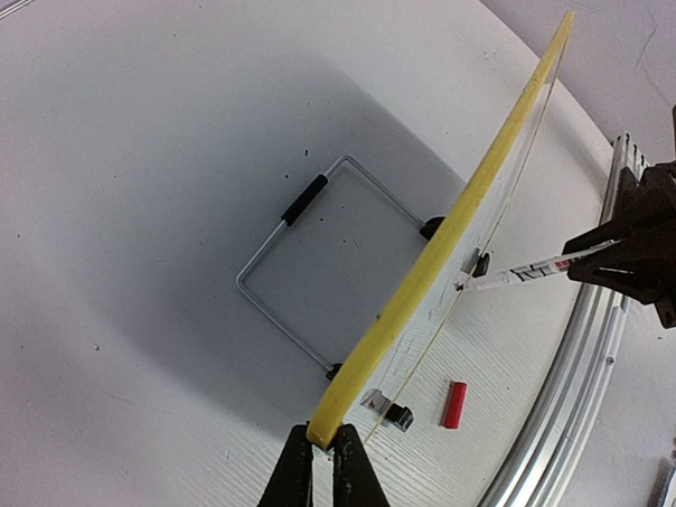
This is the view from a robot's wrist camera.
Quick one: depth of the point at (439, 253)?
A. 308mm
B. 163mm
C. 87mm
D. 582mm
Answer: C
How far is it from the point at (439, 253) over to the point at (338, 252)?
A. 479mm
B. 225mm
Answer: B
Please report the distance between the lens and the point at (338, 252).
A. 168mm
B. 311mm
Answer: B
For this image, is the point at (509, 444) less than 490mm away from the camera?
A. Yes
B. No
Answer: A
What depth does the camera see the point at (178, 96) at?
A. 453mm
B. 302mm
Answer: B
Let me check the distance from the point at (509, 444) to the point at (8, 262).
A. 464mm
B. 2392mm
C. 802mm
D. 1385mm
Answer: A
